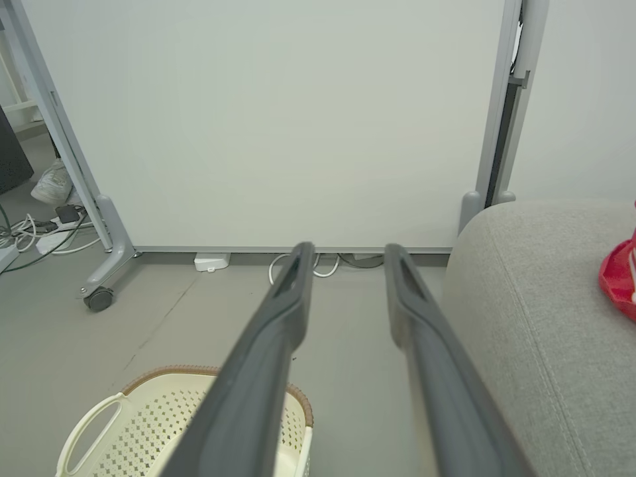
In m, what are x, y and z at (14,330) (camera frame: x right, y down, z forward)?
(-0.763, 0.231, 0.855)

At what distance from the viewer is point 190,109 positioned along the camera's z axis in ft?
2.415

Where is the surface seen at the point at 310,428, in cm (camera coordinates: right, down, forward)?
(-1.0, 23.6, 40.2)

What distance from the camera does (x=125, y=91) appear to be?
73.8cm

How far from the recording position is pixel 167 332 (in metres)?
0.788

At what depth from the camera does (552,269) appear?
31.5cm

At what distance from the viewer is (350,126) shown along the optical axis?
0.695m

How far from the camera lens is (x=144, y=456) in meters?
0.512

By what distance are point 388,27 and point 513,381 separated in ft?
2.005

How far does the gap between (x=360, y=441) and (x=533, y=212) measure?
1.491ft

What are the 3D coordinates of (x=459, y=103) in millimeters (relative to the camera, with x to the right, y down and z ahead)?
(289, -278, 631)

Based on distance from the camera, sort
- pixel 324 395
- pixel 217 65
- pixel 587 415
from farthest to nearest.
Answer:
pixel 217 65 > pixel 324 395 > pixel 587 415

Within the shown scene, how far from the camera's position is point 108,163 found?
847 mm

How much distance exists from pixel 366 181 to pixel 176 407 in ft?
1.888

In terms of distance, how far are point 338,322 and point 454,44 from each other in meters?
0.626

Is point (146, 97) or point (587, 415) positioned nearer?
point (587, 415)

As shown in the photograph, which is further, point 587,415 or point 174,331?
point 174,331

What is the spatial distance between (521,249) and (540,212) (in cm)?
9.8

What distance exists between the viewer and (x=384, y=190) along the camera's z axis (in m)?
0.764

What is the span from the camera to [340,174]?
75.9cm

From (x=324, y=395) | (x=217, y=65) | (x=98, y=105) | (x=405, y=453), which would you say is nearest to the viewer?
(x=405, y=453)

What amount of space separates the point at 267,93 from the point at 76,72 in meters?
0.427
